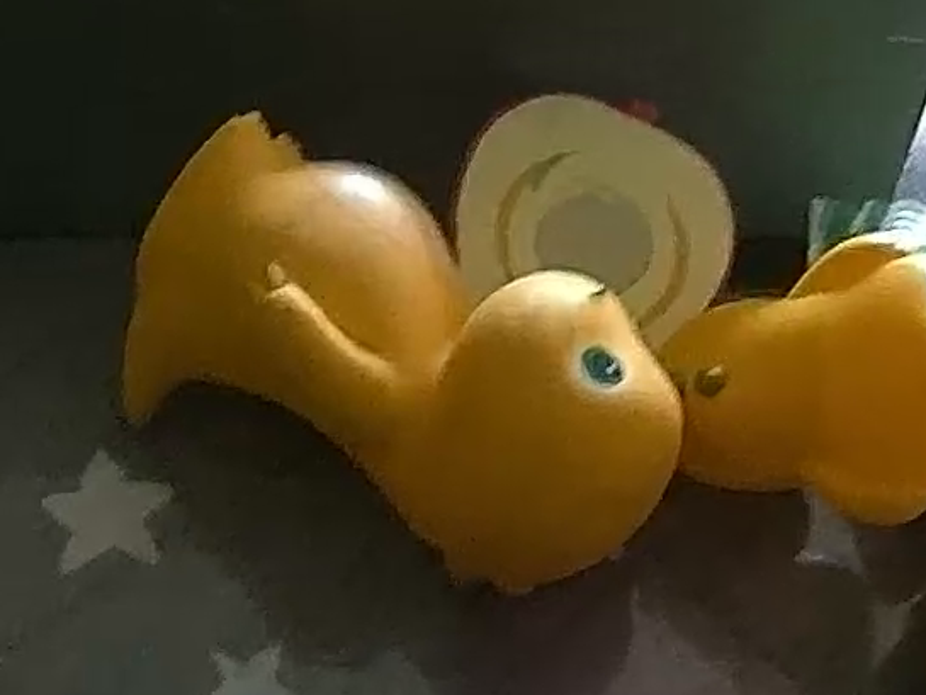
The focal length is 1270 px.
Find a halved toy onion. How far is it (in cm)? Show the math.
Position in the image: (597, 220)
Edge pixels: (458, 178), (733, 250)
Size in pixels = √((733 − 458)² + (250 − 178)²) = 284 px
Actual size ≈ 5.1 cm
Depth = focal length × actual size ÷ size in pixels = 1270 × 5.1 ÷ 284 = 22.8 cm
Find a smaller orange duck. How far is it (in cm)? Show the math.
Position in the image: (855, 376)
Edge pixels: (847, 241), (866, 526)
Size in pixels = √((866 − 847)² + (526 − 241)²) = 286 px
Actual size ≈ 4.3 cm
Depth = focal length × actual size ÷ size in pixels = 1270 × 4.3 ÷ 286 = 19.1 cm
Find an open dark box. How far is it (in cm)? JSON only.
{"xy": [276, 67], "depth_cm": 22.2}
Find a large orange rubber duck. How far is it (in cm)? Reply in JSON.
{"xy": [395, 376], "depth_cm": 17.2}
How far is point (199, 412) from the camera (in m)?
0.217
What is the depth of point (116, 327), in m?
0.232
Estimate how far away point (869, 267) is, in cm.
18.4
